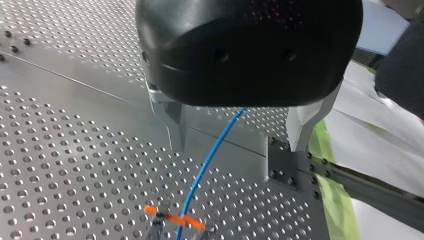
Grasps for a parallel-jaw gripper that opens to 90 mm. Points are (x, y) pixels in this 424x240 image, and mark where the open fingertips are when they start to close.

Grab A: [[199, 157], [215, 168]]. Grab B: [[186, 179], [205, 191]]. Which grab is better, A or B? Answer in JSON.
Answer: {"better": "A", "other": "off_balance"}

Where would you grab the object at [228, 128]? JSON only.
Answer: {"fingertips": [[205, 147], [221, 156]]}

